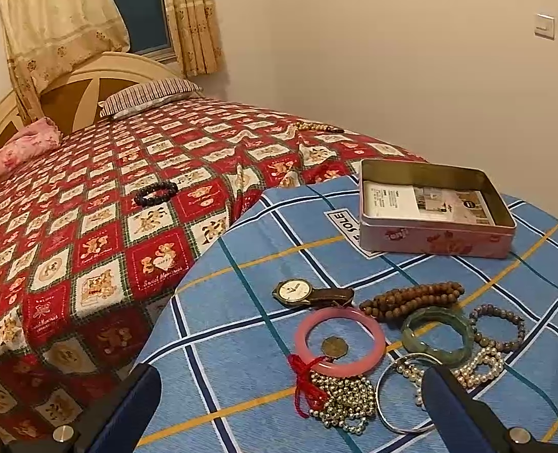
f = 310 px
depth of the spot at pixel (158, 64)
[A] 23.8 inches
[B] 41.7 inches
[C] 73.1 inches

[C] 73.1 inches

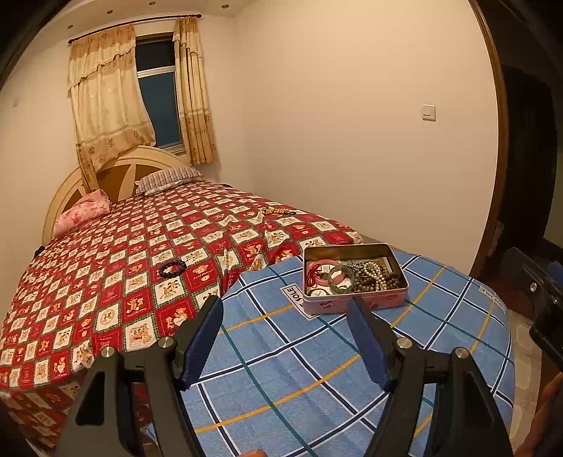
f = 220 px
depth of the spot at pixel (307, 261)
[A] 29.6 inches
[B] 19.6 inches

[B] 19.6 inches

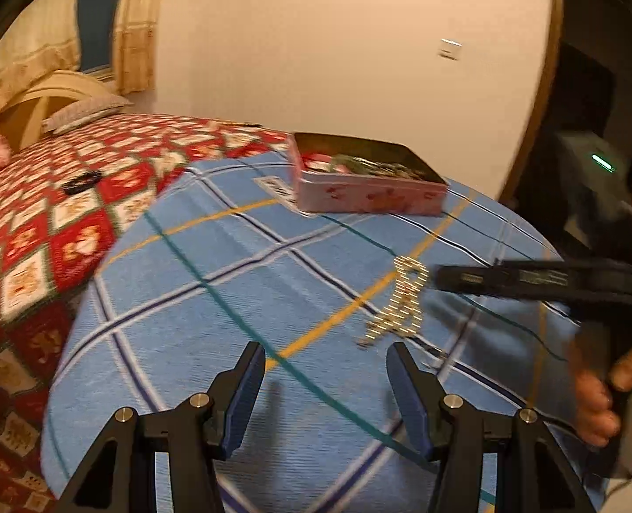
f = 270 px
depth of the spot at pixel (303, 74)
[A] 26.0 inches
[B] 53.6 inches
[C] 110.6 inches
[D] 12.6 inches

[B] 53.6 inches

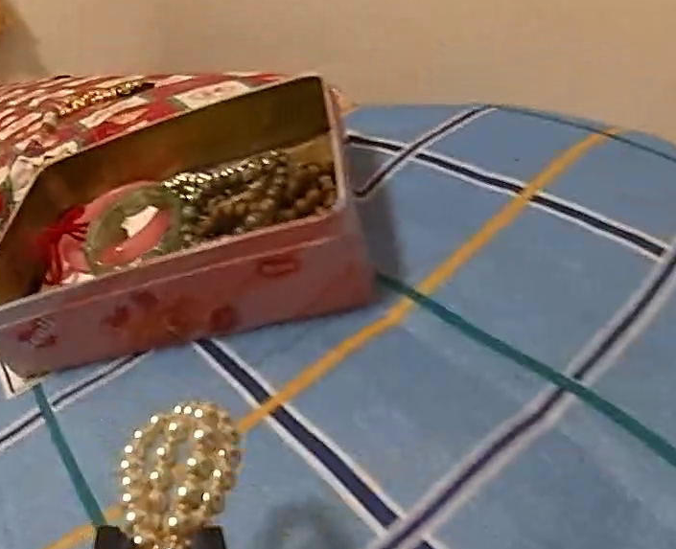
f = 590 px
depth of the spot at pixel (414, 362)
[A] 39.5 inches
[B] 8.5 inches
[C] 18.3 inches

[B] 8.5 inches

